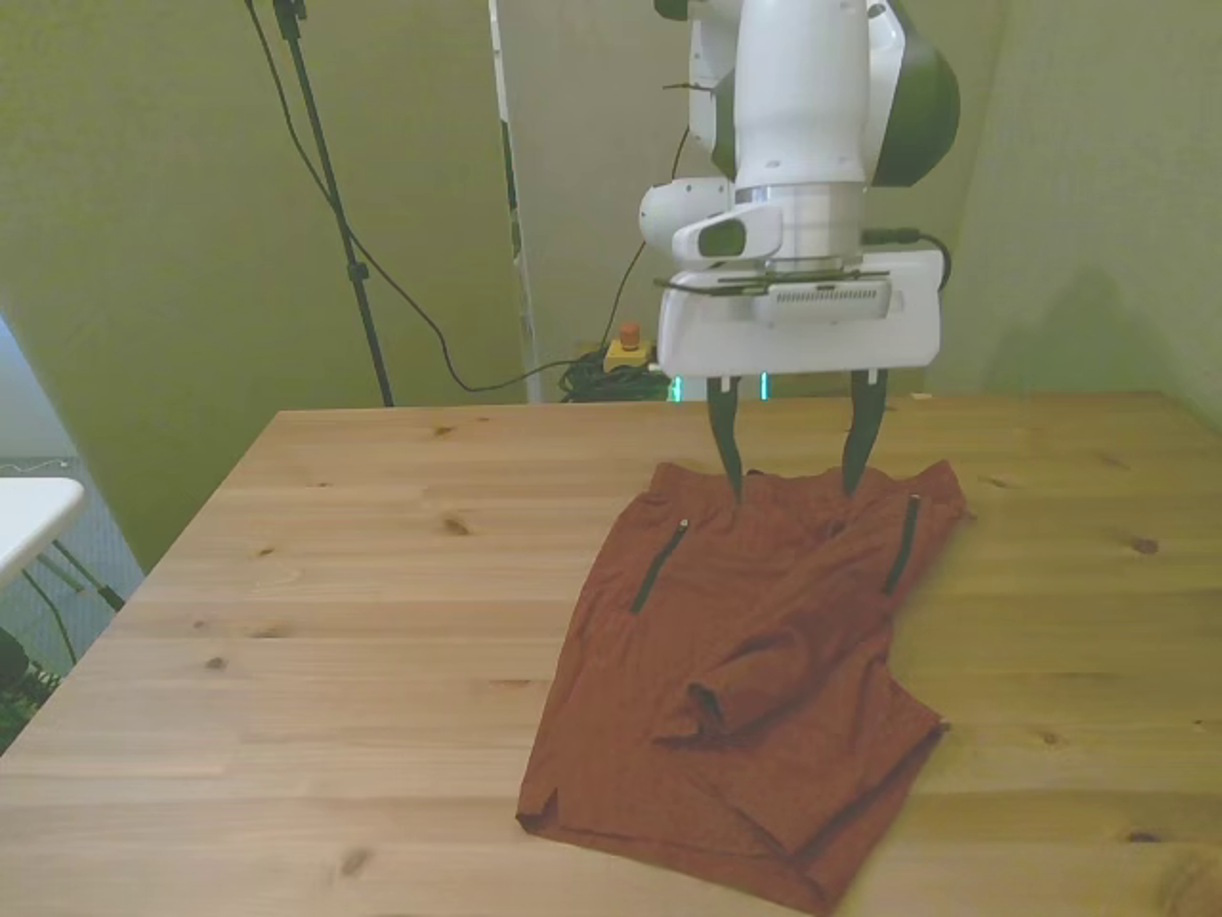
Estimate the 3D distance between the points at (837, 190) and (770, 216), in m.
0.044
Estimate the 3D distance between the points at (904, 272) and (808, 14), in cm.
17.4
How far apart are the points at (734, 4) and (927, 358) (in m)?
0.386
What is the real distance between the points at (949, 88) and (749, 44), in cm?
16.5
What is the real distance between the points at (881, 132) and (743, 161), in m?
0.117
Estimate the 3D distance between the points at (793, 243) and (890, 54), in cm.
18.2
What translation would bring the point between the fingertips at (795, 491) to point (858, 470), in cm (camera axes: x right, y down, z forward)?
4.3, -1.6, -1.5
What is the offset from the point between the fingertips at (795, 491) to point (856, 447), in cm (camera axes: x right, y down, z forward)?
4.0, -3.4, -2.1
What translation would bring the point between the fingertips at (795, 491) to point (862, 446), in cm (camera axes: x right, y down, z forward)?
4.4, -3.5, -2.1
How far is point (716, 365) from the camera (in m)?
0.532
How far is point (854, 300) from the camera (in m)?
0.525
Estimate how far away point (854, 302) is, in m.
0.525
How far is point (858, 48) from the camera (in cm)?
46.2
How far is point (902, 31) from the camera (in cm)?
58.0
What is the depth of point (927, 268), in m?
0.518
